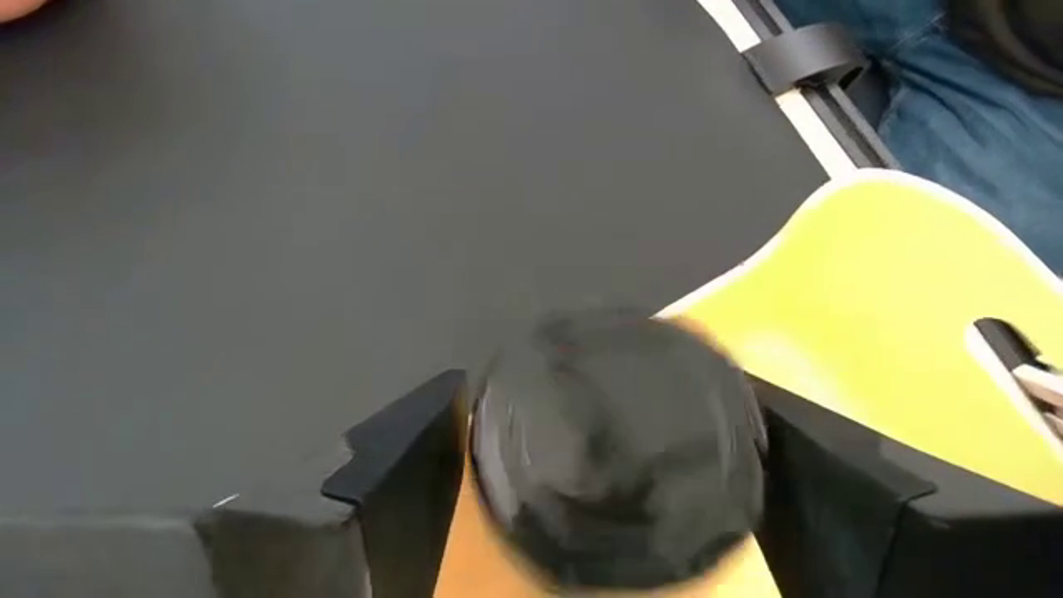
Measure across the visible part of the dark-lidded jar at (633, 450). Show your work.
Actual span: about 4.4 cm
Endpoints: (472, 450), (764, 450)
Span in the image = 764 - 472 = 292 px
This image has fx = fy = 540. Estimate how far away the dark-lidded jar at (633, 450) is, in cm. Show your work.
Distance = focal length * actual span / span in the image = 540 * 4.4 / 292 = 8.1 cm
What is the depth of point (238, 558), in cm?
4.0
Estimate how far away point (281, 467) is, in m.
0.175
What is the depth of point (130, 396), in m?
0.180
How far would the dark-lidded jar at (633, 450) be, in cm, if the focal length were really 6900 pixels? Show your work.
Distance = focal length * actual span / span in the image = 6900 * 4.4 / 292 = 104.0 cm
